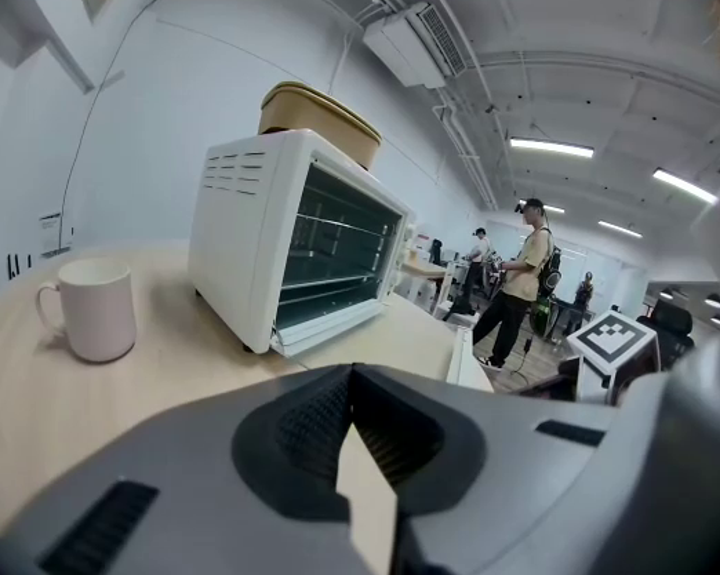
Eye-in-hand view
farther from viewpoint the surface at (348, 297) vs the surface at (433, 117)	The surface at (433, 117).
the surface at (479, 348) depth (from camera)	236 cm.
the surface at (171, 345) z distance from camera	20 cm.
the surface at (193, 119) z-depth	92 cm.
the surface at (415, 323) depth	52 cm.
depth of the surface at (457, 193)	425 cm.
